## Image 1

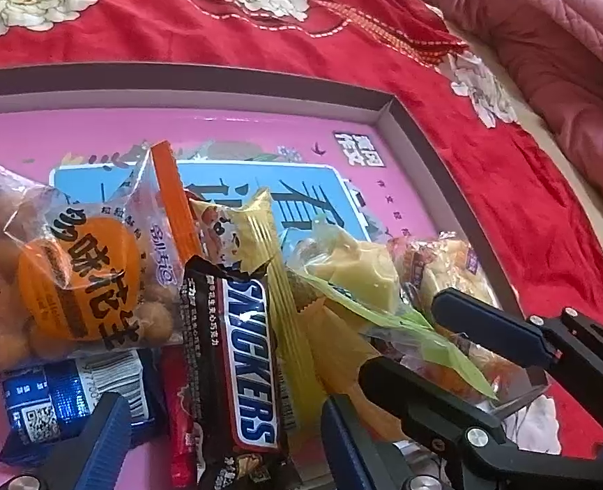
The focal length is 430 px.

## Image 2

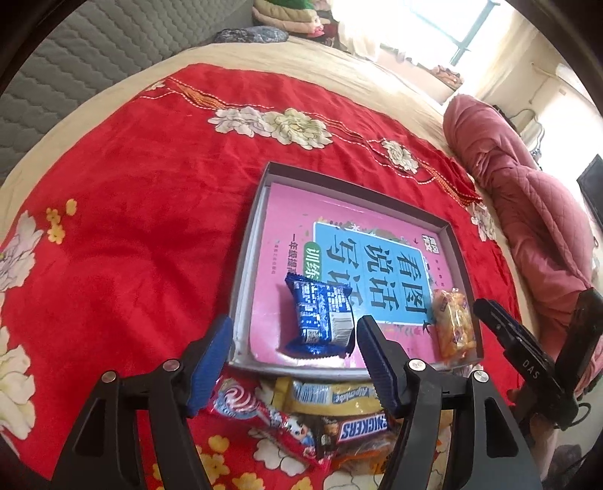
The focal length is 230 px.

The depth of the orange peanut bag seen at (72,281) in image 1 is 108 millimetres.
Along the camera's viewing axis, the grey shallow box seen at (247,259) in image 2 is 207 millimetres out.
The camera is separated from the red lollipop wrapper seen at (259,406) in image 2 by 141 millimetres.
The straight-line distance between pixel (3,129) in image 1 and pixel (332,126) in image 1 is 212 millimetres.
